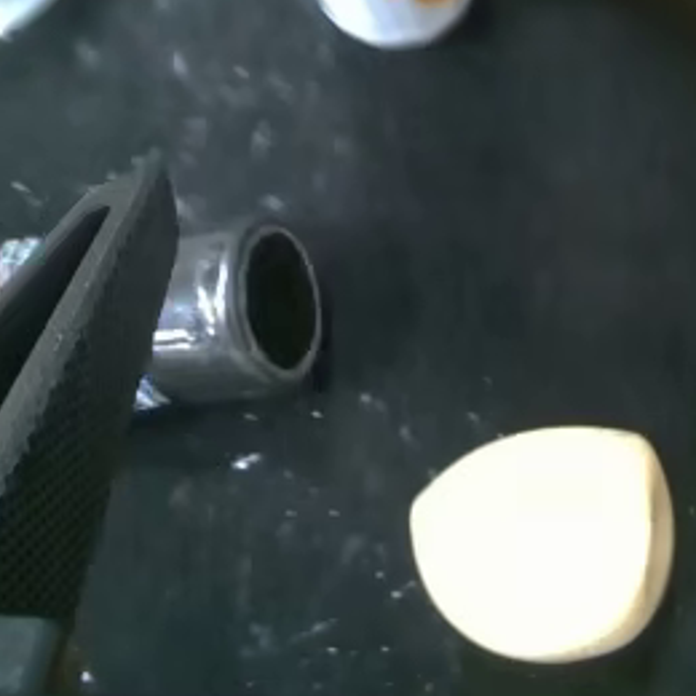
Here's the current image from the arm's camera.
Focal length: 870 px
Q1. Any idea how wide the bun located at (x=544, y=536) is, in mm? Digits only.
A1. 61

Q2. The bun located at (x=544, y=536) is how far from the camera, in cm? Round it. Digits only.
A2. 20

